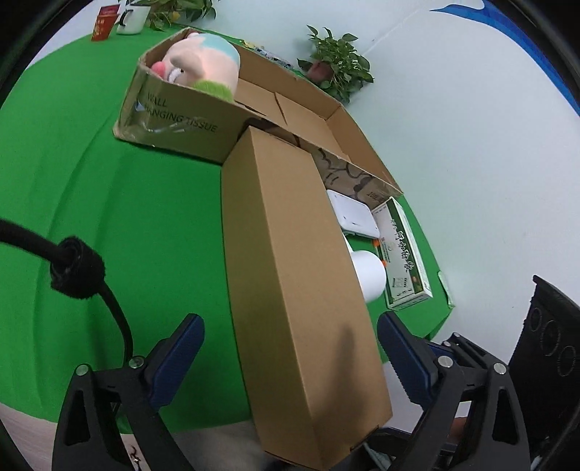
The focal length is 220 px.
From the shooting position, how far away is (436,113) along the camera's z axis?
0.610 m

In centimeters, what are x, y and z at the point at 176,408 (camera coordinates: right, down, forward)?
(-7.2, 9.9, 10.1)

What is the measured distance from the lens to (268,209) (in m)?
0.149

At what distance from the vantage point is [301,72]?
39.39 inches

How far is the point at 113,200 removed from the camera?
0.431 ft

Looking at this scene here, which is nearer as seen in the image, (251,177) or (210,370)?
(210,370)

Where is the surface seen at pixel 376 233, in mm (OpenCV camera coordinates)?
(134, -28, 331)

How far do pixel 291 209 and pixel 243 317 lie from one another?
0.086m

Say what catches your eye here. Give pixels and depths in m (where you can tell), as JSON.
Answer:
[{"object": "green table", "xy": [127, 217], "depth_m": 0.135}, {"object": "big open carton", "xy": [337, 120], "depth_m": 0.493}, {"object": "long brown cardboard box", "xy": [290, 272]}]

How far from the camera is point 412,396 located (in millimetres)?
65

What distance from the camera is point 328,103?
524 millimetres

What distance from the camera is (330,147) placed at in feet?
1.431

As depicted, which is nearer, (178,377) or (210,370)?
(178,377)

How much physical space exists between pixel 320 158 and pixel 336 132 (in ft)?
1.014

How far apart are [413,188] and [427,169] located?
0.311 ft

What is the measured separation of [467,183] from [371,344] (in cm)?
71.6

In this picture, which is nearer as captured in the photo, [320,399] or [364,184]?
[320,399]

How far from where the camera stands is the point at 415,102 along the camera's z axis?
681 mm
